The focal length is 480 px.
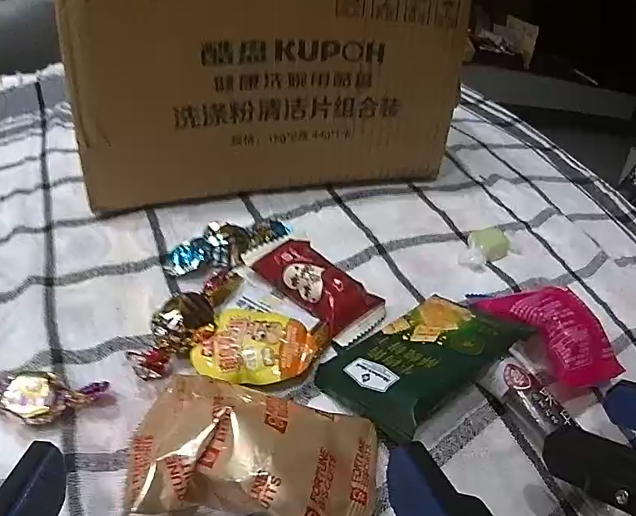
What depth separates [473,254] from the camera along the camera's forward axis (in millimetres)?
268

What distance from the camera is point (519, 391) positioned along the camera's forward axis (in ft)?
0.584

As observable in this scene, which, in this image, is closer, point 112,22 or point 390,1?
point 112,22

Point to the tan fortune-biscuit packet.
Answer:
(255, 475)

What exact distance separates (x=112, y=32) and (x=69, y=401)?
0.546 feet

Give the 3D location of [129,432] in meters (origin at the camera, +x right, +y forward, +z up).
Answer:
(-0.067, 0.156, -0.063)

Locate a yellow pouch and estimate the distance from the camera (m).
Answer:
(255, 346), 0.176 m

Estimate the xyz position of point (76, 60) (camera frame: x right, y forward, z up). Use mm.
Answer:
(-109, 196, 99)

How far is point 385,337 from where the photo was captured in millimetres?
191

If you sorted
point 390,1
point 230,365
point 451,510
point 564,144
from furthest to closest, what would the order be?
point 564,144, point 390,1, point 230,365, point 451,510

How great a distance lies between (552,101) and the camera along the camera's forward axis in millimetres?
2537

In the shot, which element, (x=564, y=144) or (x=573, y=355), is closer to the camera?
(x=573, y=355)

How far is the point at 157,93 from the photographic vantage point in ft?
0.729

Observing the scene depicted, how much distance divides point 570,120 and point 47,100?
3.267m

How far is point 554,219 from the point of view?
318 millimetres

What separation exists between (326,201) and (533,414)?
174 mm

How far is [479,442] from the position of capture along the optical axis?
0.174 meters

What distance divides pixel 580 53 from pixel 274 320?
3.301m

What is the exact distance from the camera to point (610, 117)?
287.2 centimetres
